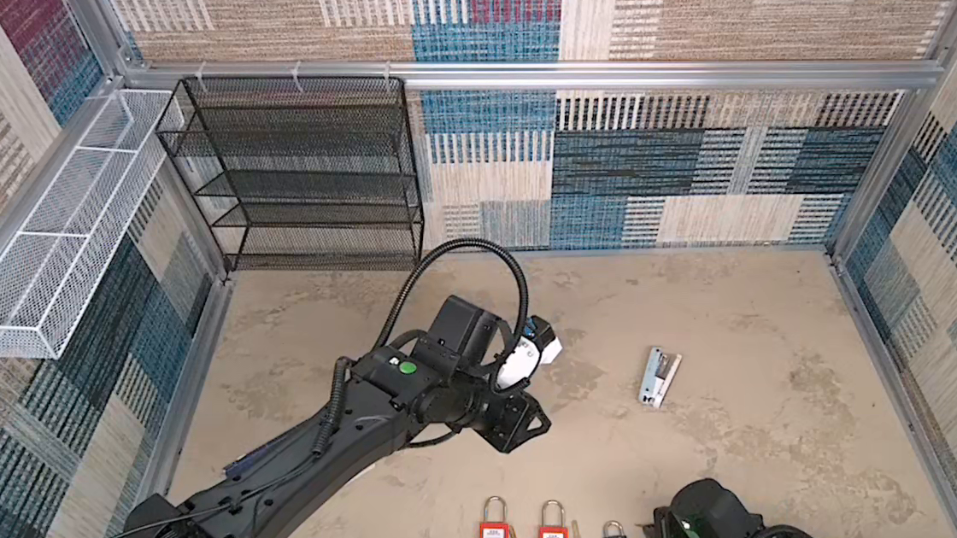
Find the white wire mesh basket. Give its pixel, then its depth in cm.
(33, 303), 71.1 cm
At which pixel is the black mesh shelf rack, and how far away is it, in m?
(295, 173), 1.132 m
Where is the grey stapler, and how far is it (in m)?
(662, 366), 1.047 m
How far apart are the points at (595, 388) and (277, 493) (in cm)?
65.7
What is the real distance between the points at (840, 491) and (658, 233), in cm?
56.1
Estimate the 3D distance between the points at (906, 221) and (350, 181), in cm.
95.2
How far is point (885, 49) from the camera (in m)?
0.986
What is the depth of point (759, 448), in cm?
97.8
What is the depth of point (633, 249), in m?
1.279
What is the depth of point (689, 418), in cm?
101.4
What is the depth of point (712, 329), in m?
1.133
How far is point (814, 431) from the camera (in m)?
0.999
